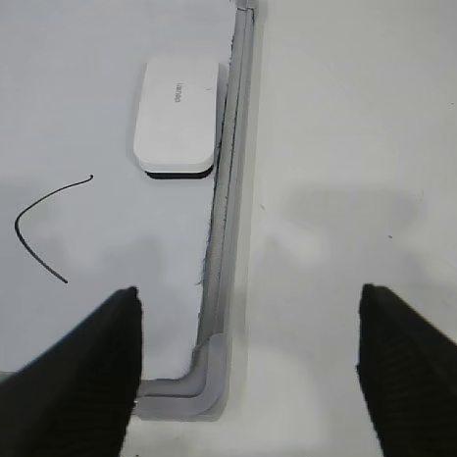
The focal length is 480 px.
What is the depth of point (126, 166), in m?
0.376
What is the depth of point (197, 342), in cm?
29.3
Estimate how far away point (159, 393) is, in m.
0.274
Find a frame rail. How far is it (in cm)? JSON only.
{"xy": [227, 196], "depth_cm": 36.3}
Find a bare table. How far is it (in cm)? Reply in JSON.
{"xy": [408, 146], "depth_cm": 40.9}
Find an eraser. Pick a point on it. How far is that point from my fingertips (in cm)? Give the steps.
Where the fingertips would meet: at (248, 318), depth ≈ 12.1 cm
Eraser: at (177, 116), depth ≈ 37.0 cm
Forward = object depth − fingertip depth = 37.0 − 12.1 = 24.9 cm
Right of the fingertips ≈ -5.8 cm
Down from the fingertips ≈ -10.3 cm
Straight-line distance = √(forward² + right² + down²) = √(24.9² + (-5.8)² + (-10.3)²) = 27.6 cm
